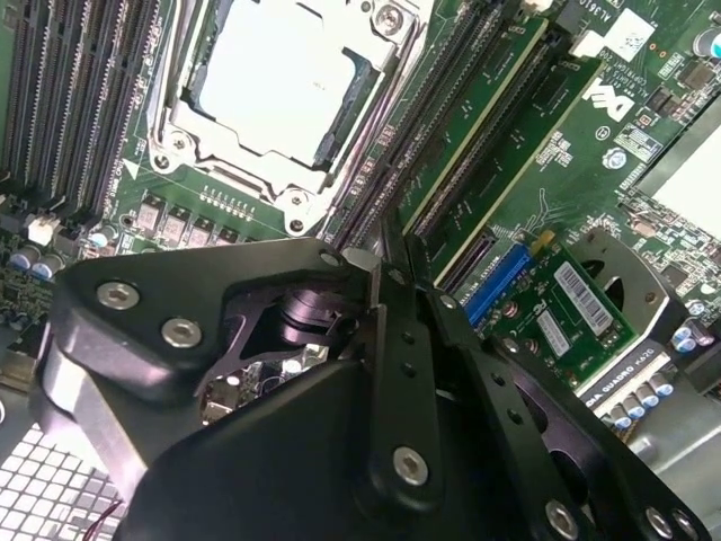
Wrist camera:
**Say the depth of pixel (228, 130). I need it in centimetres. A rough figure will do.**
From the lens, pixel (228, 130) is about 16 centimetres away.

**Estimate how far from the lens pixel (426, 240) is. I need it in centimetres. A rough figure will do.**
Pixel (426, 240) appears at a camera distance of 18 centimetres.

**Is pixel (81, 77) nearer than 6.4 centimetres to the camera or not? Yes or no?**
No

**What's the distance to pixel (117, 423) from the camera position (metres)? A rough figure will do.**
The range from the camera to pixel (117, 423) is 0.06 metres.

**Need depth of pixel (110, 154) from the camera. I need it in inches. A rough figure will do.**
The z-distance from the camera to pixel (110, 154) is 6 inches.

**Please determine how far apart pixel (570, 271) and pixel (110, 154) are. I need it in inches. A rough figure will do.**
A straight line from pixel (570, 271) to pixel (110, 154) would be 7 inches long.

